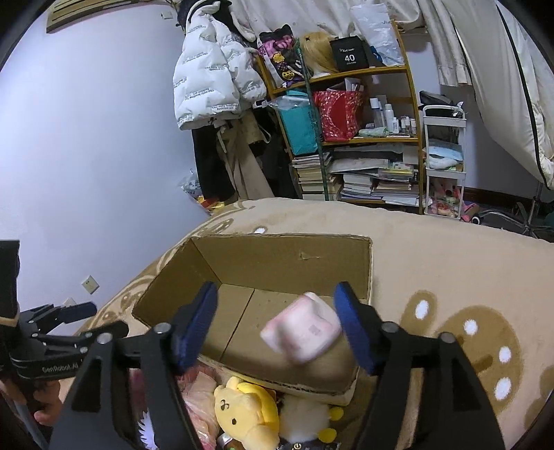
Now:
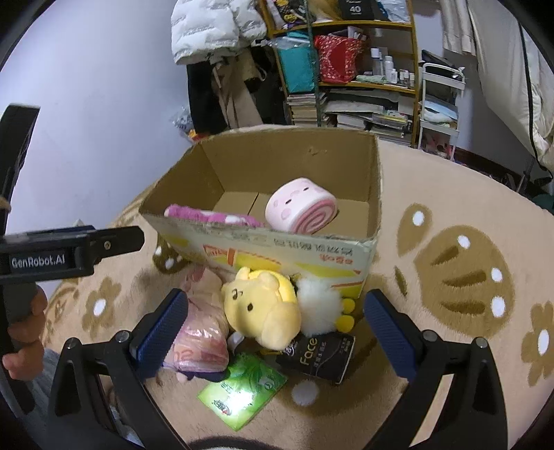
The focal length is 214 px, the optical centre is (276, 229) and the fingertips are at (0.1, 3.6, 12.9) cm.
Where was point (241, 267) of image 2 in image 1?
[232, 376]
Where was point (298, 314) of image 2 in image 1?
[276, 434]
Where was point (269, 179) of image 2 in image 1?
[264, 279]
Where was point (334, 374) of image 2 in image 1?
out of view
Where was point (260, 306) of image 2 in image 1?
[242, 423]
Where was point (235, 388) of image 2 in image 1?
out of view
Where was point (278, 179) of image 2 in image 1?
[273, 279]
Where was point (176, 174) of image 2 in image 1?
[167, 274]
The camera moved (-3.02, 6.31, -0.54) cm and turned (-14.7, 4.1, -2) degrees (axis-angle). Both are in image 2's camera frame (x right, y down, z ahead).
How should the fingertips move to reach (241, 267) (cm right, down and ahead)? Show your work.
Same point in image 1: (232, 376)
Lens distortion: too large to triangulate
Depth by eye ≈ 22.4 cm
Right of the camera = (x - centre x) * depth / focal length = (241 - 276) * 22.4 / 214 = -3.7 cm
Down from the camera = (y - centre y) * depth / focal length = (267 - 229) * 22.4 / 214 = 4.0 cm
Offset = (right, down, depth) - fingertips = (-3.7, 4.0, 22.4) - (0.1, 3.6, 12.9) = (-3.8, 0.4, 9.5) cm
Is that point where the fingertips would close? no
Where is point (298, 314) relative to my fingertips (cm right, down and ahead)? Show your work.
Same point in image 1: (276, 434)
Lens distortion: too large to triangulate
Depth by eye ≈ 14.6 cm
Right of the camera ≈ 1.7 cm
Down from the camera ≈ 6.1 cm
Offset = (right, down, depth) - fingertips = (1.7, 6.1, 14.6) - (0.1, 3.6, 12.9) = (1.6, 2.5, 1.7) cm
Is that point where the fingertips would close? no
